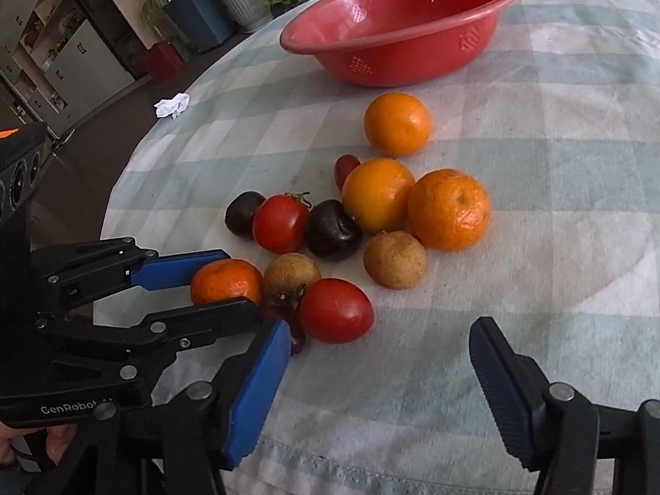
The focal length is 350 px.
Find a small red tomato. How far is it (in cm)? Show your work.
Location: (336, 312)
Edge pixels: (299, 311), (373, 311)
Apparent size = 373 − 299 = 74 px
True size ≈ 3.1 cm
Distance from the camera = focal length × true size ÷ apparent size = 350 × 3.1 ÷ 74 = 14.7 cm
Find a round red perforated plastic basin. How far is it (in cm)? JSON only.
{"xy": [405, 3], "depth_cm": 29.8}
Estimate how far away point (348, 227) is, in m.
0.169
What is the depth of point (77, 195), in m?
1.841
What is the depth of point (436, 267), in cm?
16.0
